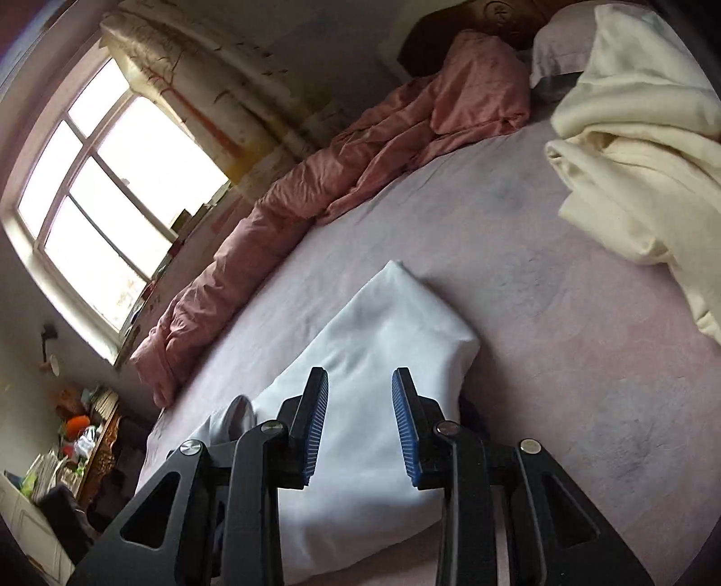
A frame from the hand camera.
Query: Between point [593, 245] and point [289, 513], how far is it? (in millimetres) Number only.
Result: 296
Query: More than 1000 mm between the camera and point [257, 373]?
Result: no
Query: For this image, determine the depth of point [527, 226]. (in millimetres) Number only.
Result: 227
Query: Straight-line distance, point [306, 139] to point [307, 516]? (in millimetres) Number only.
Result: 1173
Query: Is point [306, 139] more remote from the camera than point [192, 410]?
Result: yes
